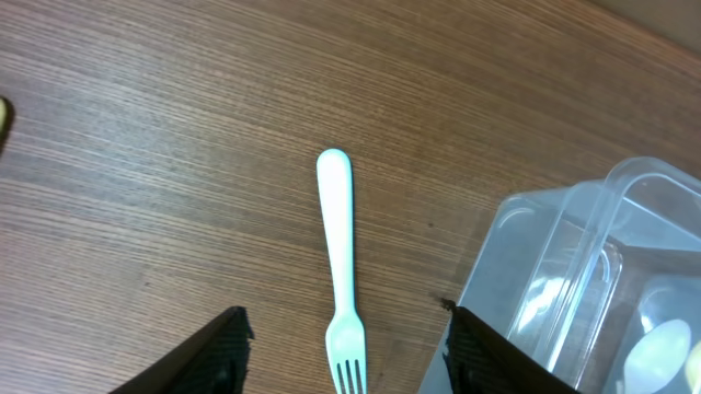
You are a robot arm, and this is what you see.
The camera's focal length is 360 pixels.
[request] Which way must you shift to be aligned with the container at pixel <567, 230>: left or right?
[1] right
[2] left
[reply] 1
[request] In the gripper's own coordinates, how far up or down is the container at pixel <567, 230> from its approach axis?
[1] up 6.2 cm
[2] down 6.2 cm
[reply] 2
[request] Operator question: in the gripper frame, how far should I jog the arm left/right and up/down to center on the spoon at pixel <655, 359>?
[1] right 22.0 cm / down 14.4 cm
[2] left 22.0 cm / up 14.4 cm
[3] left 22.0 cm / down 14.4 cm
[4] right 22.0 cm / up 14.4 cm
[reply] 1
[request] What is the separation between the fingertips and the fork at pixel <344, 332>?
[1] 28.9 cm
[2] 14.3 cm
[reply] 2
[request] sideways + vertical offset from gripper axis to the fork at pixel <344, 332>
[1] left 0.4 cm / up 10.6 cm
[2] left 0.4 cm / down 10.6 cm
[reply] 2
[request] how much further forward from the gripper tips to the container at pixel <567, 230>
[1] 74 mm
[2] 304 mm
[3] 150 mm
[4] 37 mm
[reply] 3
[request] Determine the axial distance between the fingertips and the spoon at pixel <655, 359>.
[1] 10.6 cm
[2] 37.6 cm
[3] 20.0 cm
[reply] 1
